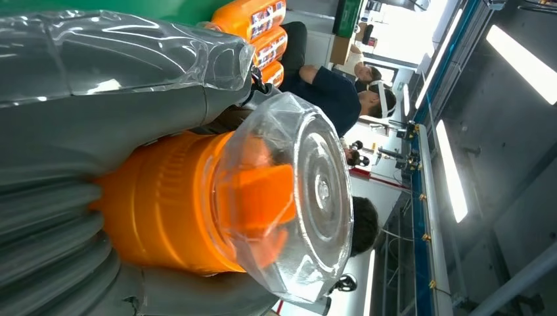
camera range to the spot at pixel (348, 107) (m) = 1.32
